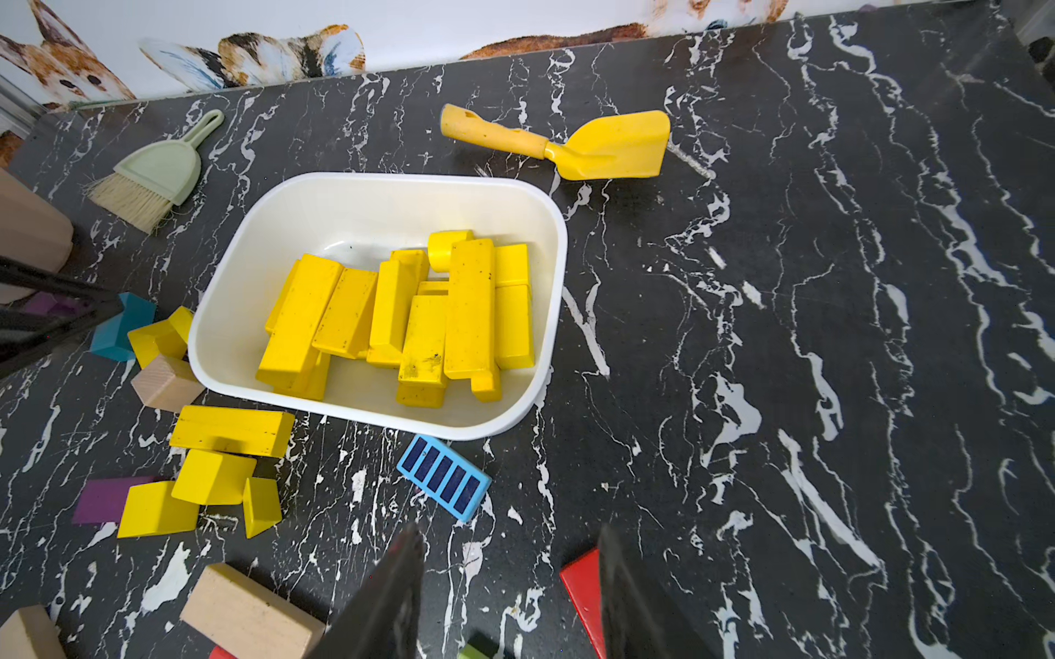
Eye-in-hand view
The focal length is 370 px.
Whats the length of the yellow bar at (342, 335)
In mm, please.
61 millimeters.
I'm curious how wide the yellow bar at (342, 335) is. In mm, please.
32 millimeters.
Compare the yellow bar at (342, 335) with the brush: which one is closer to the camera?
The yellow bar.
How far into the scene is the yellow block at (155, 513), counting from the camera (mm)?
244 millimeters.
